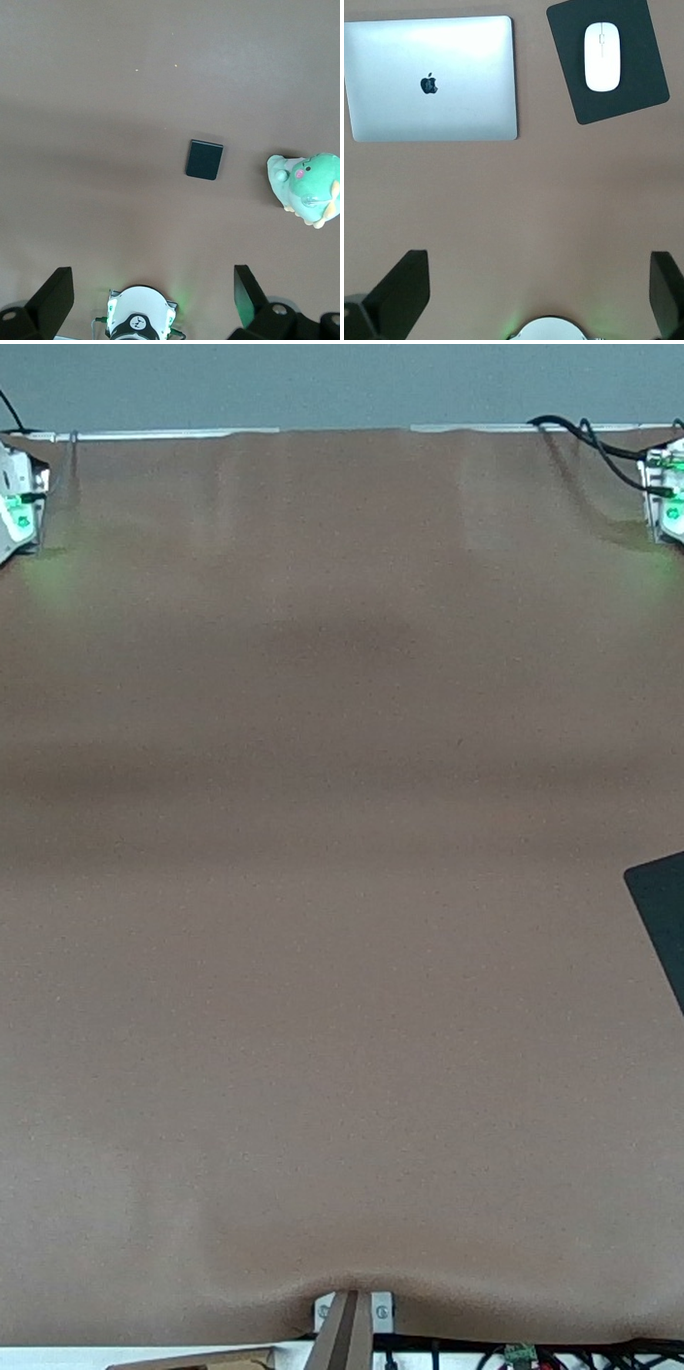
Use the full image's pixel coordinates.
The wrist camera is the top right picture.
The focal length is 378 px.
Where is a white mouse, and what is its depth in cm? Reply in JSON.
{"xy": [600, 57], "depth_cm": 61.5}
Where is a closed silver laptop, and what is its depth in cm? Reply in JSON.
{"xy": [431, 79], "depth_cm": 65.1}
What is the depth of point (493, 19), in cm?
62.4
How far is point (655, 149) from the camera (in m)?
0.662
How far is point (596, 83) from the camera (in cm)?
62.7
